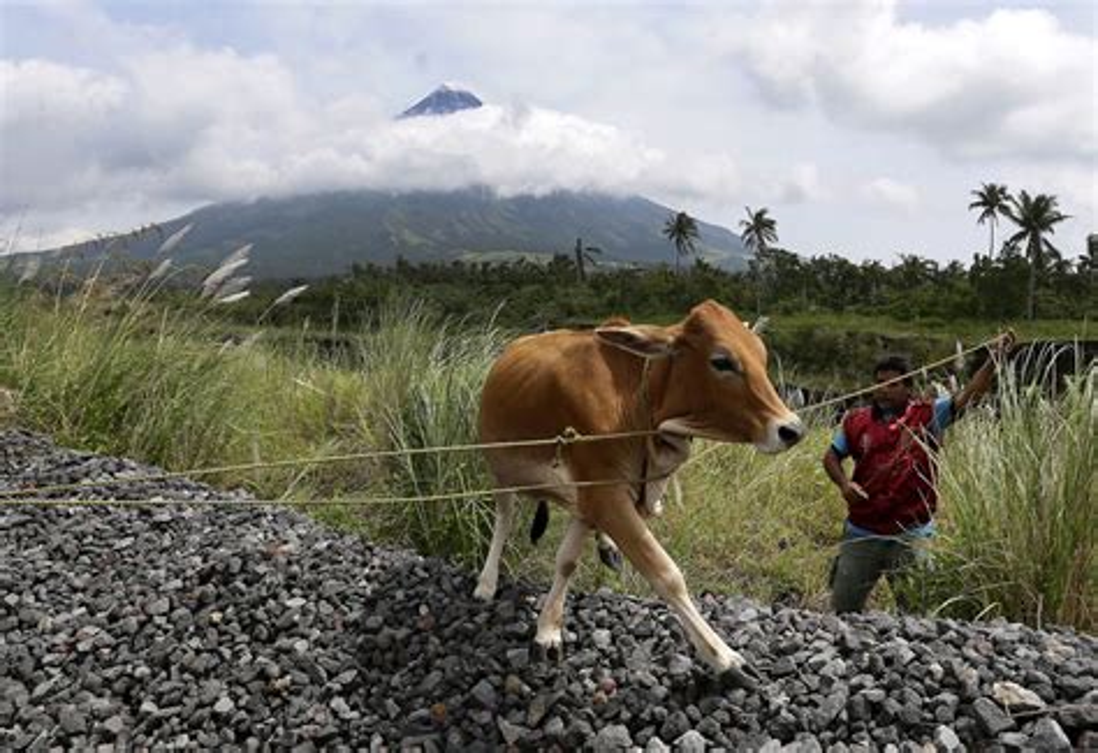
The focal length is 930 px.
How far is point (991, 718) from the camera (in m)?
2.738
